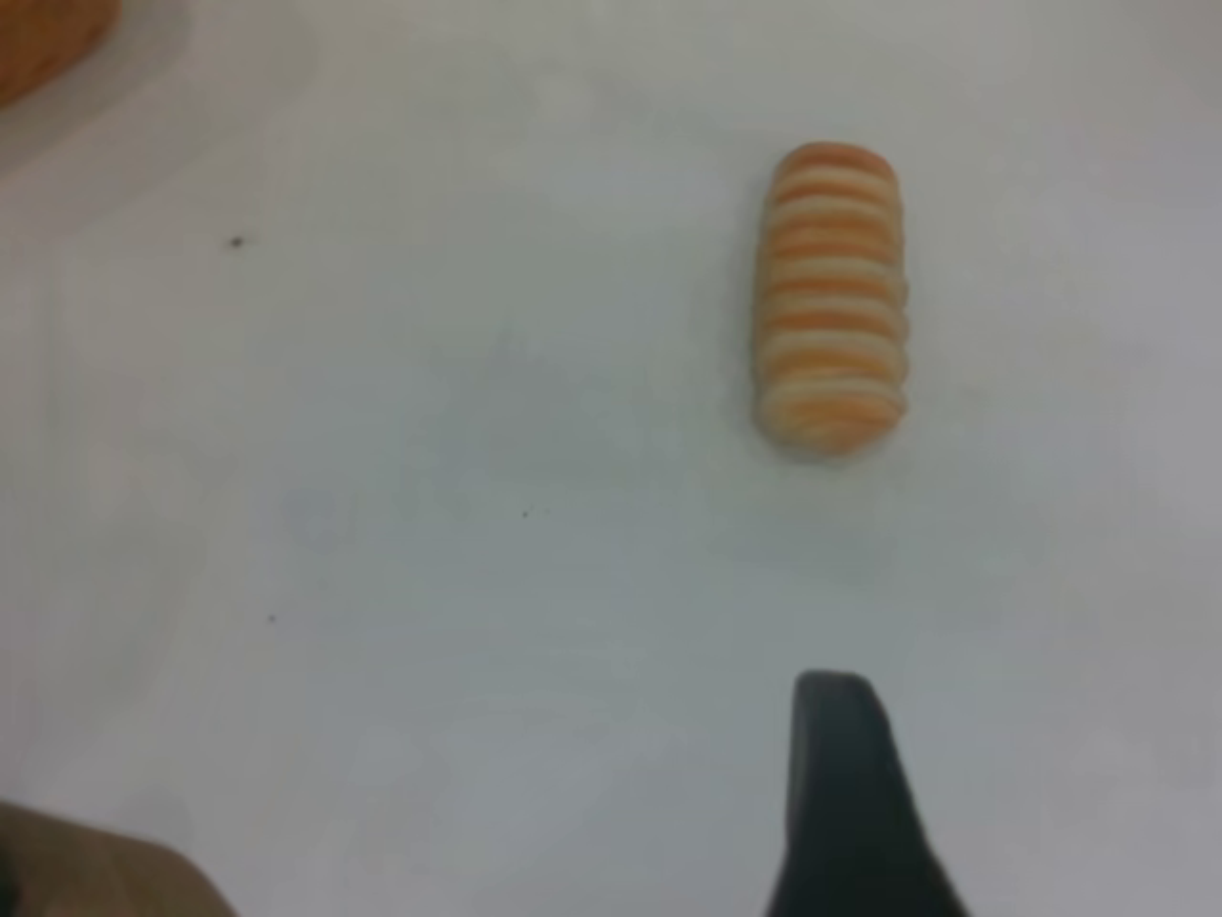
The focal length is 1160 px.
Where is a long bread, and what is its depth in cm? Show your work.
Location: (831, 297)
Edges: (753, 300), (907, 300)
Size in pixels = 907 - 753 = 154 px
True size ≈ 6.3 cm
Distance from the camera = focal length · true size / size in pixels = 1160 · 6.3 / 154 = 47.5 cm
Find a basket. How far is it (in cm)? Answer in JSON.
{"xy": [39, 39], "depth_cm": 50.4}
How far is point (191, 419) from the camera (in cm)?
46.7
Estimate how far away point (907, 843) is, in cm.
9.3
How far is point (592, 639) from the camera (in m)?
0.443
